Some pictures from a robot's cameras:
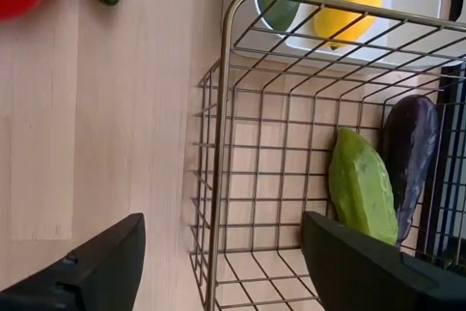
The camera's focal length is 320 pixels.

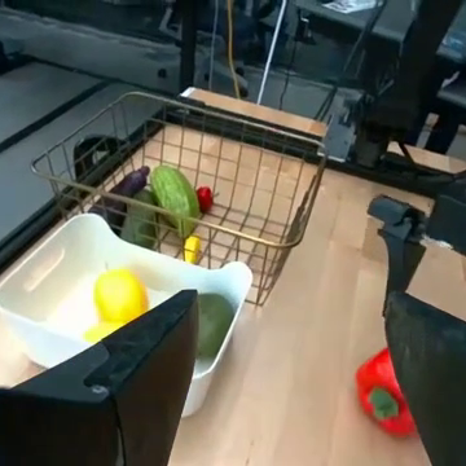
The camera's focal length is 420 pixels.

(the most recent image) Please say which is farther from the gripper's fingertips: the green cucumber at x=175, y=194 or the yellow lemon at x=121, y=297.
The green cucumber.
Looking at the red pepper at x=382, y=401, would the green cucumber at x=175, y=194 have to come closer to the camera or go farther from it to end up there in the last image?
Closer.
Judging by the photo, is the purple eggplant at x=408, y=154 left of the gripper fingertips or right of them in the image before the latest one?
Right.
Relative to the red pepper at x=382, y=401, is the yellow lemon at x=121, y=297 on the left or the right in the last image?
Left.
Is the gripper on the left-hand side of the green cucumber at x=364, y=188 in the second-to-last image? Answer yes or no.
Yes.
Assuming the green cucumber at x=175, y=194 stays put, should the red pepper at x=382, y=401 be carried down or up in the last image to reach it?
Up.
